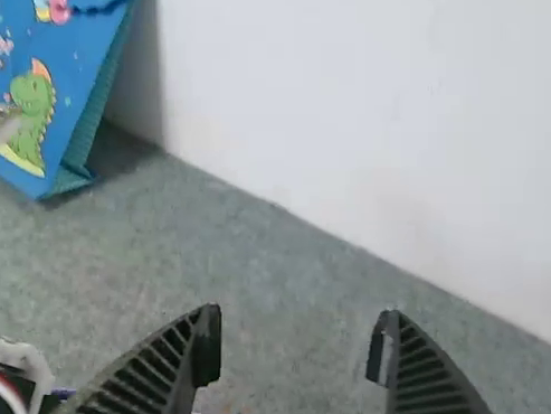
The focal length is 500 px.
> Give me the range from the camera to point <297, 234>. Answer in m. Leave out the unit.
0.551
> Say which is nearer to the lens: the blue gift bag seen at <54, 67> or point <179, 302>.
point <179, 302>
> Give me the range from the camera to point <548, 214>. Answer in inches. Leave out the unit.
16.0
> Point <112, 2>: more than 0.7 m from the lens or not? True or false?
false
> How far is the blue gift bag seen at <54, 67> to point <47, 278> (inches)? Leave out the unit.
9.4
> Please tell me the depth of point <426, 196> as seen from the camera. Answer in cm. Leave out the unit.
46.2
